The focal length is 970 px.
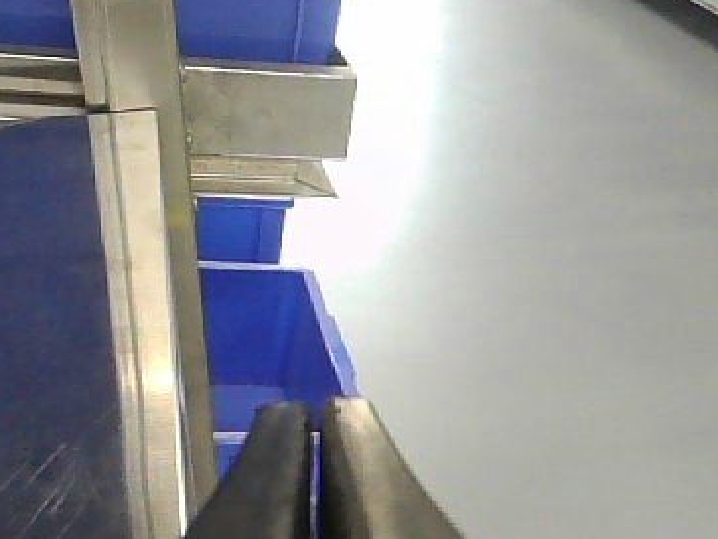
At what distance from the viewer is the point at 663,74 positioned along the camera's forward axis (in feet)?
9.950

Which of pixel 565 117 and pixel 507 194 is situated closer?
pixel 507 194

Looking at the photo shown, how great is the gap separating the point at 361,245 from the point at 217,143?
140.1 cm

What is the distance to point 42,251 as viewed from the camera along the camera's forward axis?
1.549 feet

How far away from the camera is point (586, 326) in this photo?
1853 millimetres

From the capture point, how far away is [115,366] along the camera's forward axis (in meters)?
0.393

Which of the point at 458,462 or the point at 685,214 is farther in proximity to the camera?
the point at 685,214

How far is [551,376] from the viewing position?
1.722m

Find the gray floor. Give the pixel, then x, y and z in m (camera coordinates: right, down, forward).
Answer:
(626, 281), at (0.531, 0.022, 1.991)

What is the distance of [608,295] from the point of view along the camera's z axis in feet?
6.390

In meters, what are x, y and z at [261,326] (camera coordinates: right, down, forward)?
(-0.123, 0.072, 1.236)

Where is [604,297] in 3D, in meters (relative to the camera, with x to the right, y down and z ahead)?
(0.476, 0.053, 1.941)

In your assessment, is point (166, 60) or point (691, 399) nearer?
point (166, 60)

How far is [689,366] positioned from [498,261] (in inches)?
18.18

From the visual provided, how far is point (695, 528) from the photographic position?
4.655 feet

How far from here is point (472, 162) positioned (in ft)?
8.170

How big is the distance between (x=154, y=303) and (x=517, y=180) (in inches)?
79.99

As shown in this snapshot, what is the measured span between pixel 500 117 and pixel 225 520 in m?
2.725
